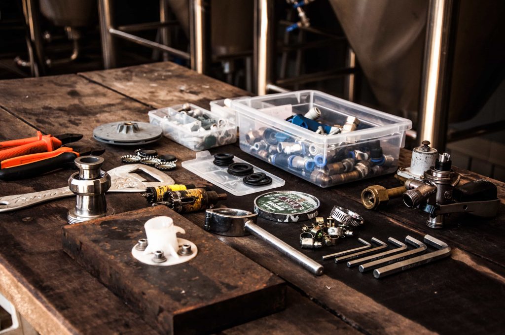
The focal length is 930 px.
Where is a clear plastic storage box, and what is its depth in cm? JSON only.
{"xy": [320, 149], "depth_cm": 135.0}
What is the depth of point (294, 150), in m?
1.40
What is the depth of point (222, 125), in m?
1.55
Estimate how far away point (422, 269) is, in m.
1.16
